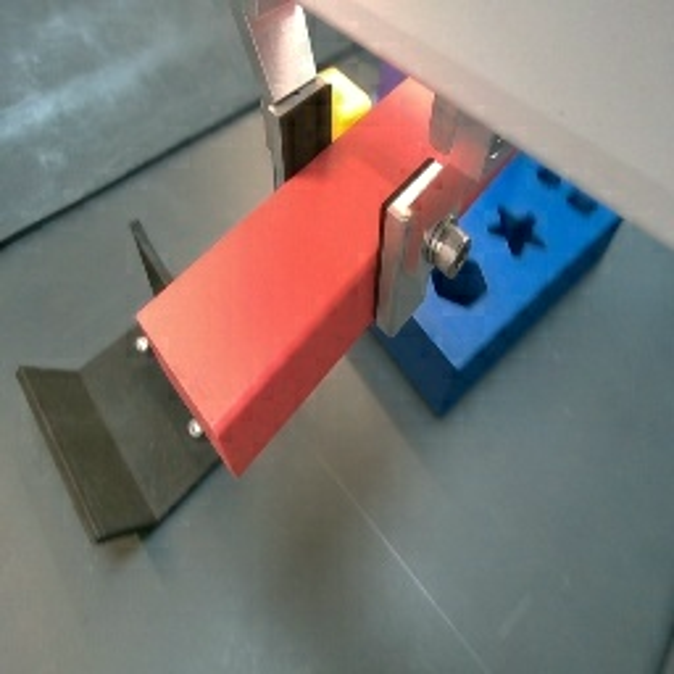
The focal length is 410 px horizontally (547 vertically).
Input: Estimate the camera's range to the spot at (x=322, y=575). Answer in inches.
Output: Approximately 9.9 inches.
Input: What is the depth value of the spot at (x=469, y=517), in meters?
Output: About 0.270 meters from the camera.
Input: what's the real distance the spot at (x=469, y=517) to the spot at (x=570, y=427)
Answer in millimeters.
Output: That's roughly 100 millimeters.
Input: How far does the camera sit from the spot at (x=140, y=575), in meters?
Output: 0.249 meters.
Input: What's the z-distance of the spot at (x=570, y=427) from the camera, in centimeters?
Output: The spot at (x=570, y=427) sits about 30.2 centimeters away.
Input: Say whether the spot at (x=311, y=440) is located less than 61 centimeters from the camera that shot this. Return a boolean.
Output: true
